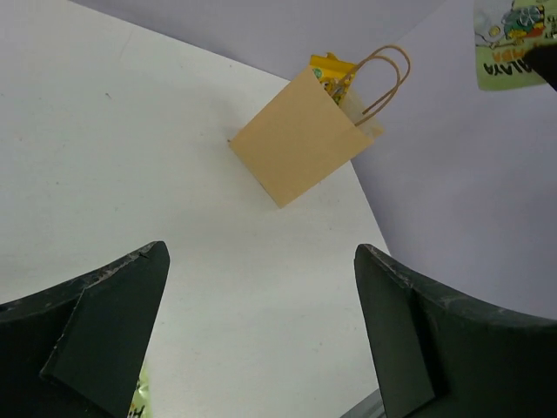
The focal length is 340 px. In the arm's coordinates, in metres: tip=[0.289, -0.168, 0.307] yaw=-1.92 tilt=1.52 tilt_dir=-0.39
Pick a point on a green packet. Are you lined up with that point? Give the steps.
Green packet: pixel (509, 26)
Spot straight below the gripper: (76, 361)
Gap right in the image ≈ 0.216 m
Gap up in the image ≈ 0.286 m
Image right, in the arm's axes = (cos(yaw), sin(yaw)) = (cos(-1.92), sin(-1.92)) = (-0.342, -0.940)
Image up, in the arm's axes = (-sin(yaw), cos(yaw)) = (0.940, -0.342)
Move = gap right · image right + gap up · image up = 0.216 · (-0.342, -0.940) + 0.286 · (0.940, -0.342) = (0.195, -0.301) m
New position = tip + move = (0.289, -0.168) + (0.195, -0.301) = (0.484, -0.469) m
Length of the move = √(0.195² + (-0.301)²) = 0.359 m
Lined up (within 0.02 m)? 0.359 ≥ 0.02, so no
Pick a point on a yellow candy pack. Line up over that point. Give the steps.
Yellow candy pack: pixel (329, 69)
Spot straight below the gripper: (76, 361)
Gap right in the image ≈ 0.153 m
Gap up in the image ≈ 0.369 m
Image right, in the arm's axes = (cos(yaw), sin(yaw)) = (cos(-1.92), sin(-1.92)) = (-0.342, -0.940)
Image up, in the arm's axes = (-sin(yaw), cos(yaw)) = (0.940, -0.342)
Move = gap right · image right + gap up · image up = 0.153 · (-0.342, -0.940) + 0.369 · (0.940, -0.342) = (0.295, -0.270) m
New position = tip + move = (0.289, -0.168) + (0.295, -0.270) = (0.584, -0.438) m
Length of the move = √(0.295² + (-0.270)²) = 0.400 m
Lined up already (within 0.02 m)? 0.400 ≥ 0.02, so no
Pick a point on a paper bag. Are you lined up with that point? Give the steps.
Paper bag: pixel (302, 137)
Spot straight below the gripper: (76, 361)
Gap right in the image ≈ 0.185 m
Gap up in the image ≈ 0.328 m
Image right, in the arm's axes = (cos(yaw), sin(yaw)) = (cos(-1.92), sin(-1.92)) = (-0.342, -0.940)
Image up, in the arm's axes = (-sin(yaw), cos(yaw)) = (0.940, -0.342)
Move = gap right · image right + gap up · image up = 0.185 · (-0.342, -0.940) + 0.328 · (0.940, -0.342) = (0.245, -0.286) m
New position = tip + move = (0.289, -0.168) + (0.245, -0.286) = (0.534, -0.454) m
Length of the move = √(0.245² + (-0.286)²) = 0.377 m
Lined up (within 0.02 m)? 0.377 ≥ 0.02, so no
